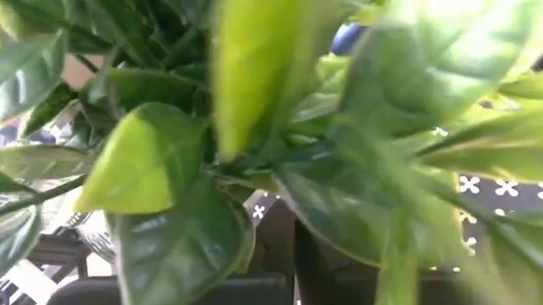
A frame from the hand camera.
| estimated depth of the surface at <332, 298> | 6.4 centimeters |
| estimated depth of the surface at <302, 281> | 8.7 centimeters |
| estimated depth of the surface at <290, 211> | 9.1 centimeters |
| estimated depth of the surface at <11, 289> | 47.9 centimeters |
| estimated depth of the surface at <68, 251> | 42.0 centimeters |
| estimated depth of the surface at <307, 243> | 8.0 centimeters |
